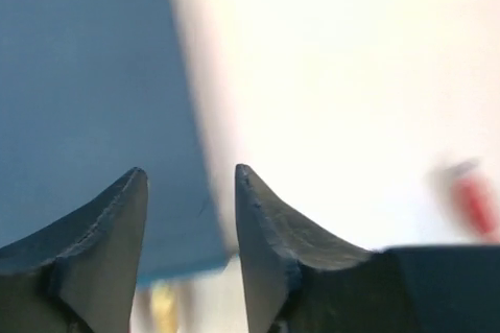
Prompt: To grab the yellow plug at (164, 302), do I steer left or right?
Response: left

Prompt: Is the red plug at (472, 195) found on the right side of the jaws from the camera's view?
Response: Yes

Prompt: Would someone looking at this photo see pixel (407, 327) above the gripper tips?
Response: No

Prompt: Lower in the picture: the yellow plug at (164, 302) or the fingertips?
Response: The yellow plug at (164, 302)

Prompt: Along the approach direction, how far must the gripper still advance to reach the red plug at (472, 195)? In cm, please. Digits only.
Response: 4.8

